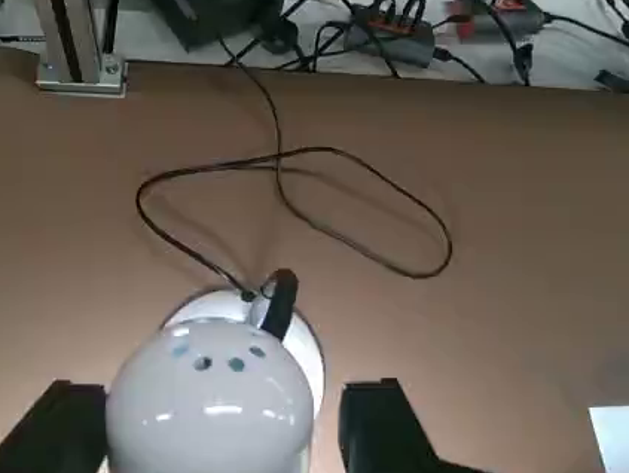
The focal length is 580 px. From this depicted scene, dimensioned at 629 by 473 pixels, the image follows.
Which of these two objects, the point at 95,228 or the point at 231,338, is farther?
the point at 95,228

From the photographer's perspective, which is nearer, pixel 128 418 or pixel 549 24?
pixel 128 418

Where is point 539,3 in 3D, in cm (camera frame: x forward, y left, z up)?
(72.1, -27.6, 28.8)

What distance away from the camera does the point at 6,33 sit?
1.793 ft

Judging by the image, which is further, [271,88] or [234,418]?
[271,88]

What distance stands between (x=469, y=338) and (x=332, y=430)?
14.7 cm

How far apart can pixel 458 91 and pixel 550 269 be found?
20.9cm

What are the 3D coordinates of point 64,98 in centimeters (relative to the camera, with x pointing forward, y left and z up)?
(52.7, 23.9, 13.2)

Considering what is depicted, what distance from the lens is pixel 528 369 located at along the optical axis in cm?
51.7

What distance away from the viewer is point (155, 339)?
0.14 meters

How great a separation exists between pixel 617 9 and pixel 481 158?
0.33 m

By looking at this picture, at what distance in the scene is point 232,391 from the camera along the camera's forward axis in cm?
12.6

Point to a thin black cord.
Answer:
[290,206]

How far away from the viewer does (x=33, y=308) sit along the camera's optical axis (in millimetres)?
448

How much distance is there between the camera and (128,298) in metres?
0.47

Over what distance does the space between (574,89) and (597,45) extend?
0.314ft

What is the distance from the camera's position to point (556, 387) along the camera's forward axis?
51.6 centimetres

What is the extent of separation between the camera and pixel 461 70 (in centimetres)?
65.0
